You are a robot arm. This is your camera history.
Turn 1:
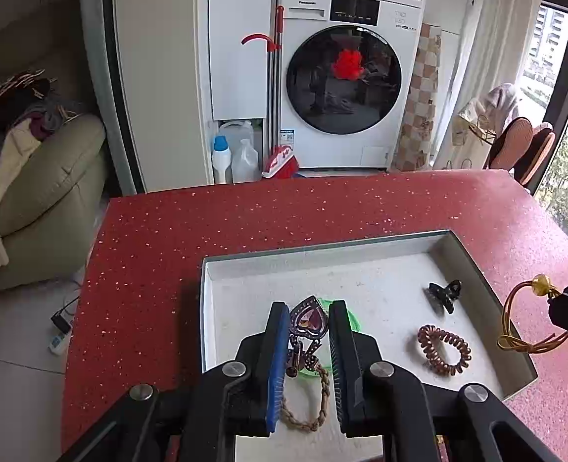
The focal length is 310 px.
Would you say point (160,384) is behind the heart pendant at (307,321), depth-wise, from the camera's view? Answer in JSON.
{"result": true}

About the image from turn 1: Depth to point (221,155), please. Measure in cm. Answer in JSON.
{"result_cm": 118.2}

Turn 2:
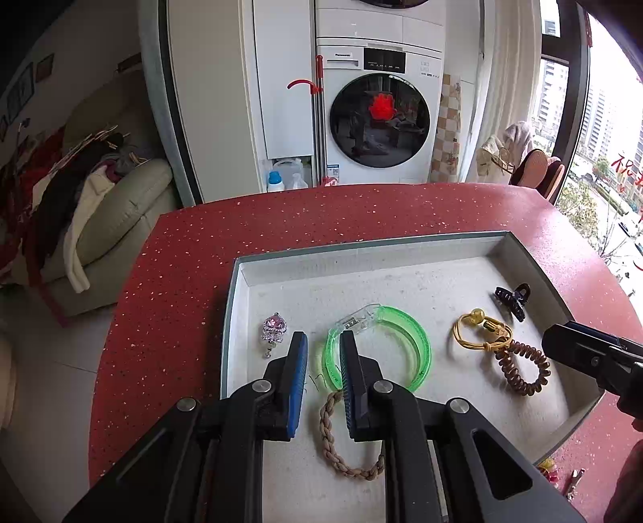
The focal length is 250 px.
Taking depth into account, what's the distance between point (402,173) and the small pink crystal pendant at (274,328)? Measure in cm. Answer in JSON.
{"result_cm": 124.2}

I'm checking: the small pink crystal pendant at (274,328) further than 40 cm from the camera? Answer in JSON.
{"result": false}

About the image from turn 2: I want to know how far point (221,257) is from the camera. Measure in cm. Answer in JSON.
{"result_cm": 25.5}

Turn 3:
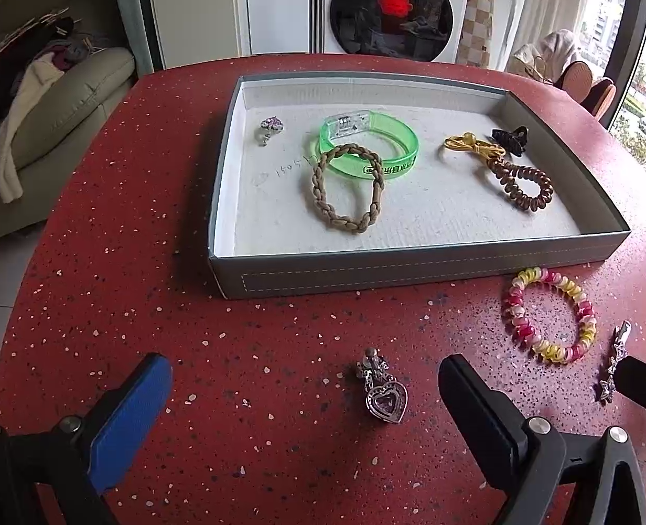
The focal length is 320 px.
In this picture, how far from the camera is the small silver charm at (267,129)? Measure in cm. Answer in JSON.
{"result_cm": 23.7}

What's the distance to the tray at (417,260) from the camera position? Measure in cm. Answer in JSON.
{"result_cm": 14.6}

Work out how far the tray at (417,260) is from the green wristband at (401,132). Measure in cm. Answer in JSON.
{"result_cm": 13.6}

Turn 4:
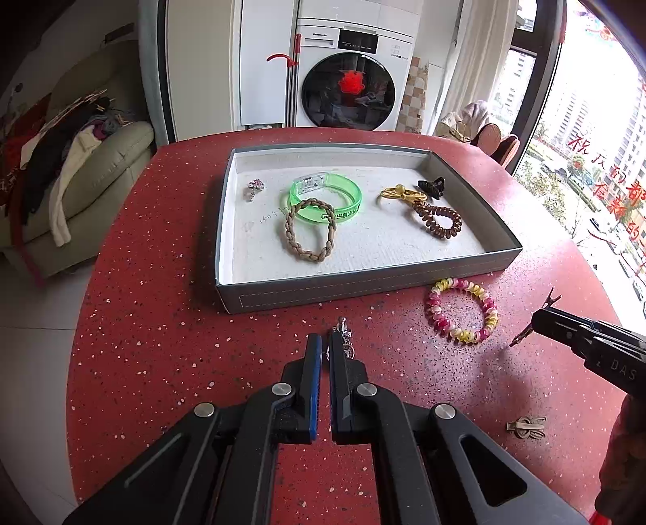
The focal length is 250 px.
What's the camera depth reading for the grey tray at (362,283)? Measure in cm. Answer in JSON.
{"result_cm": 17.3}

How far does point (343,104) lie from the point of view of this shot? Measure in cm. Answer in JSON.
{"result_cm": 105.1}

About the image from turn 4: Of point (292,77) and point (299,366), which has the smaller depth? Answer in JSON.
{"result": "point (299,366)"}

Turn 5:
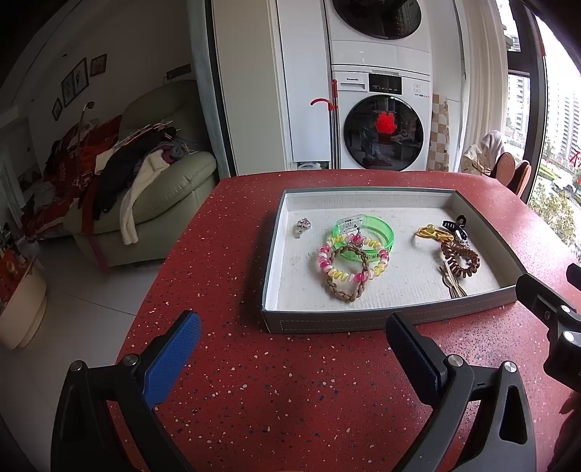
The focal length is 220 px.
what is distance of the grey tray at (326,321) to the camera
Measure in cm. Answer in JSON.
{"result_cm": 16.5}

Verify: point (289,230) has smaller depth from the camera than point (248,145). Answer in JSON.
{"result": true}

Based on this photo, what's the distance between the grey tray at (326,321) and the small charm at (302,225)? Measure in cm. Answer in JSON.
{"result_cm": 15.1}

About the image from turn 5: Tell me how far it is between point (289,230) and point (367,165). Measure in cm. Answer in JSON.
{"result_cm": 114.1}

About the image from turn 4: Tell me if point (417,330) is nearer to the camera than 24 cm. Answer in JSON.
{"result": true}

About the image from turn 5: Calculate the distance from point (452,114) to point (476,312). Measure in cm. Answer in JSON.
{"result_cm": 157.5}

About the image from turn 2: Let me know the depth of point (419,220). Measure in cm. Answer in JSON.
{"result_cm": 29.0}

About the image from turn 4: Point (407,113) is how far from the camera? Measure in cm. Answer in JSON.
{"result_cm": 117.3}

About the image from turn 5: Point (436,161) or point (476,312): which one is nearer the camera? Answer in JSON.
{"result": "point (476,312)"}

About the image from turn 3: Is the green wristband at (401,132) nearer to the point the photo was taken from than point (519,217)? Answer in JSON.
{"result": false}

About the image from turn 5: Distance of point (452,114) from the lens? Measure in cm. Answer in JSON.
{"result_cm": 102.1}

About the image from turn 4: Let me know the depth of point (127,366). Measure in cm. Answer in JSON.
{"result_cm": 13.3}

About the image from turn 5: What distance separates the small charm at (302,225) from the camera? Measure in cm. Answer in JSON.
{"result_cm": 28.8}

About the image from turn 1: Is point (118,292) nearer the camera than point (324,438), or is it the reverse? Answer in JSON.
{"result": "point (324,438)"}

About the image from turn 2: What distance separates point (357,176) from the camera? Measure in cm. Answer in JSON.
{"result_cm": 118.7}

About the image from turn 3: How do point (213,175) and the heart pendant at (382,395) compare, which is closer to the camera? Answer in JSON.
{"result": "heart pendant at (382,395)"}

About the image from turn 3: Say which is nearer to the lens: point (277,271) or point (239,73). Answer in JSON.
{"result": "point (277,271)"}

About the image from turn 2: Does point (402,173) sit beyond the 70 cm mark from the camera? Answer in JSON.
{"result": true}

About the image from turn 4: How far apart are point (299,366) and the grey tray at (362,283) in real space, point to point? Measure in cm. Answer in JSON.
{"result_cm": 9.4}

